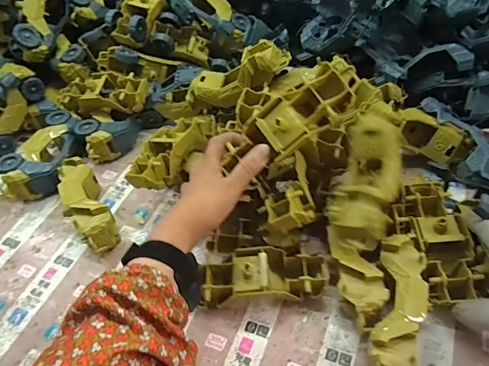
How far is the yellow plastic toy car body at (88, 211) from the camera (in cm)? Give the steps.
Opposite edges: (64, 160), (105, 252)
Real size ~ 14.4 cm
Size in pixels = sqrt((105 - 64)**2 + (252 - 160)**2) = 101 px
Focal length ~ 380 px
Distance from the camera = focal length * real size / size in pixels = 380 * 14.4 / 101 = 54.2 cm
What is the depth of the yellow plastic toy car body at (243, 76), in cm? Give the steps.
Opposite edges: (191, 104), (288, 51)
Real size ~ 16.5 cm
Size in pixels = sqrt((288 - 191)**2 + (104 - 51)**2) = 111 px
Distance from the camera = focal length * real size / size in pixels = 380 * 16.5 / 111 = 56.5 cm
